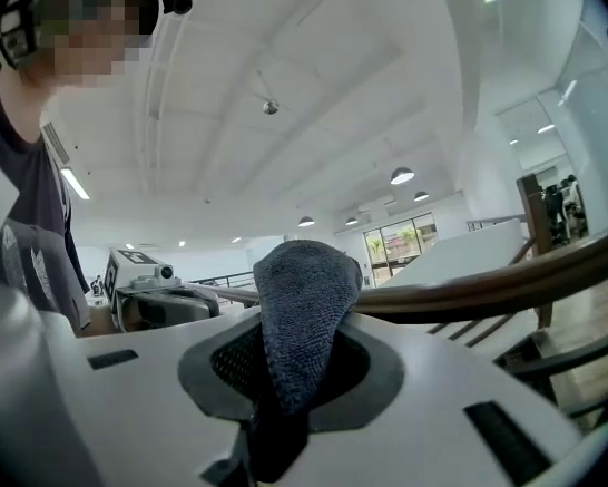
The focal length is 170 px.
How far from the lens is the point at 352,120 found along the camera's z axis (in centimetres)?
270.2

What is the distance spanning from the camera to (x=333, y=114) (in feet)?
8.274

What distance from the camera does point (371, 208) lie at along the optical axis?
5849 mm

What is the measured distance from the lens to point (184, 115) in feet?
6.130

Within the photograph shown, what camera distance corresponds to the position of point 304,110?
2.383 meters

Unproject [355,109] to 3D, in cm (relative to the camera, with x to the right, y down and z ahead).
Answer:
(96.7, -240.8, 245.2)

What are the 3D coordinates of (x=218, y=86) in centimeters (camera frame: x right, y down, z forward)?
(-120.7, -220.3, 163.0)

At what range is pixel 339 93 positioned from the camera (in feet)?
6.889

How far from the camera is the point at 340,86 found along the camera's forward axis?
6.501 ft

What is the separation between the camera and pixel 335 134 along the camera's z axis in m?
3.006

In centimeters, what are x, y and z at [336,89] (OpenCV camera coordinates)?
(54.9, -243.8, 204.1)

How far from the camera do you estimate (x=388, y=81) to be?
186.8 centimetres
